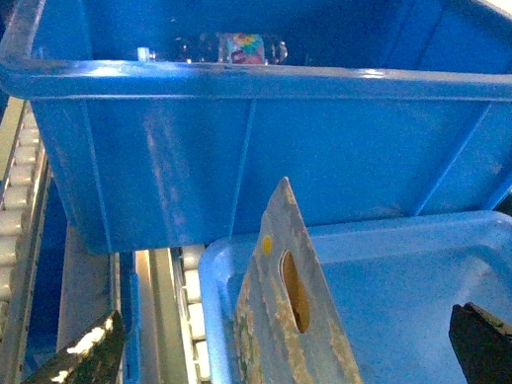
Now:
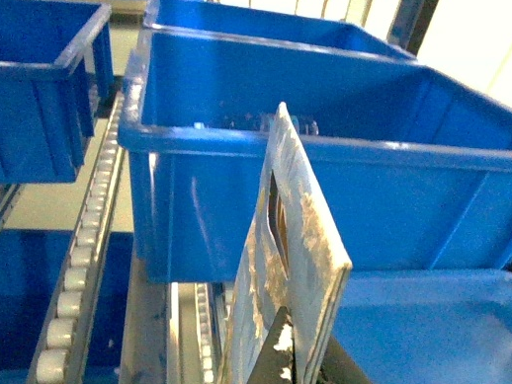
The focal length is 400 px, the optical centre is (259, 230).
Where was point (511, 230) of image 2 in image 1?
[508, 166]
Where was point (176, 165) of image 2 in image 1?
[92, 114]
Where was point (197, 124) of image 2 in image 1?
[140, 50]
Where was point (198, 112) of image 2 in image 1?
[143, 32]
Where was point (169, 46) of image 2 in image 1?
out of view
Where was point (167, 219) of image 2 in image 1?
[96, 182]
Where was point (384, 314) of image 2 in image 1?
[364, 269]
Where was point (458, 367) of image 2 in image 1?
[445, 325]
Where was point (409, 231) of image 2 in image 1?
[394, 175]
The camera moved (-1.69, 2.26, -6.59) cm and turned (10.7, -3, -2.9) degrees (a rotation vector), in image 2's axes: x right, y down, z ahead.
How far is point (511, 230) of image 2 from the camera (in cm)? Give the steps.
Same point in image 1: (508, 166)
Lens distortion: small
Corrected for the turn = (508, 166) rotated by (-10.7, 3, 2.9) degrees = (537, 254)
Parallax in x = 537 - 511 = 26 px
Pixels from centre = 537 - 259 = 278 px
Depth = (focal length * move right - pixels from centre * move ahead) / parallax = (400 * (-1.69) - 278 * (-6.59)) / 26 = (-676 - (-1832.02)) / 26 = 1156.02 / 26 = 44.5 cm
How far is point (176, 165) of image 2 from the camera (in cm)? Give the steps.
Same point in image 1: (92, 114)
Lens distortion: small
Corrected for the turn = (92, 114) rotated by (-10.7, 3, 2.9) degrees = (126, 186)
Parallax in x = 126 - 176 = -50 px
Pixels from centre = 126 - 259 = -133 px
Depth = (focal length * move right - pixels from centre * move ahead) / parallax = (400 * (-1.69) - (-133) * (-6.59)) / (-50) = (-676 - 876.47) / (-50) = -1552.47 / (-50) = 31.0 cm
